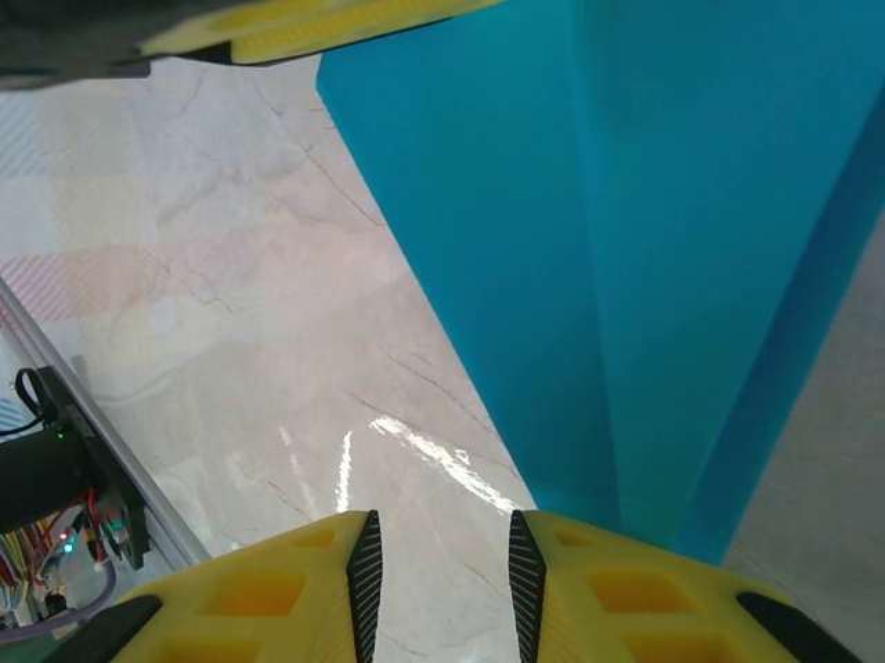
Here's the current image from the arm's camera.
With respect to the gripper tips, the lateral displacement of the paper at (664, 207) is 1.3 inches right.
Along the tool axis, the wired board at (56, 484) sits beyond the tool tip by 8.8 inches.
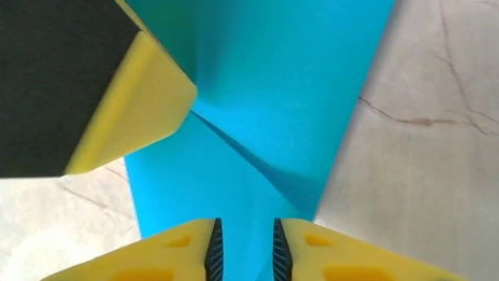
With respect to the gripper tips, the lateral displacement of the creased turquoise paper at (289, 4) is 0.5 inches right.
Along the tool axis, the creased turquoise paper at (289, 4) sits beyond the tool tip by 1.8 inches.
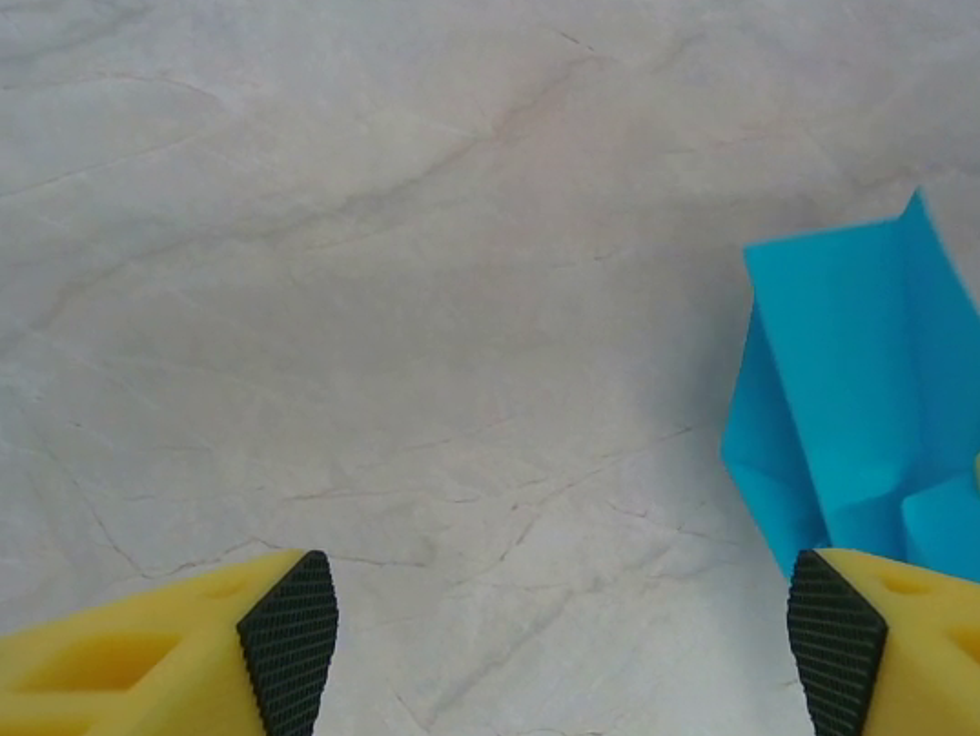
With respect to the gripper tips, the lateral displacement of the plane at (873, 390) is 4.1 inches right.
Along the tool axis, the plane at (873, 390) sits beyond the tool tip by 5.2 inches.
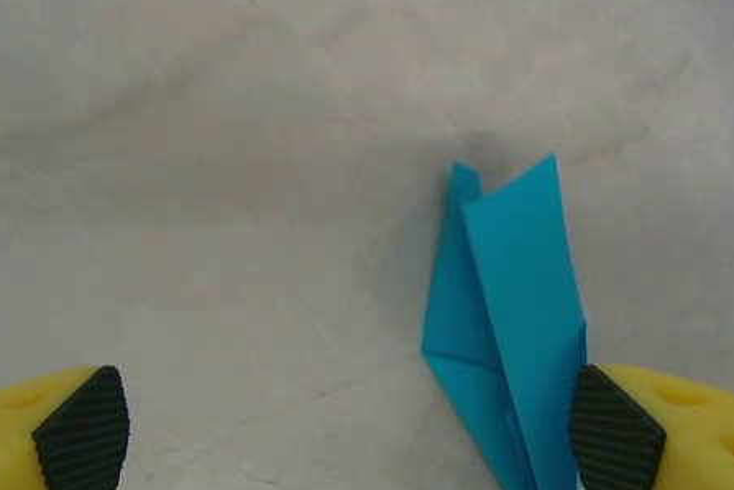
With respect to the gripper tips, the lateral displacement of the paper plane at (513, 308) is 3.2 inches right.
Along the tool axis, the paper plane at (513, 308) sits beyond the tool tip by 7.0 inches.
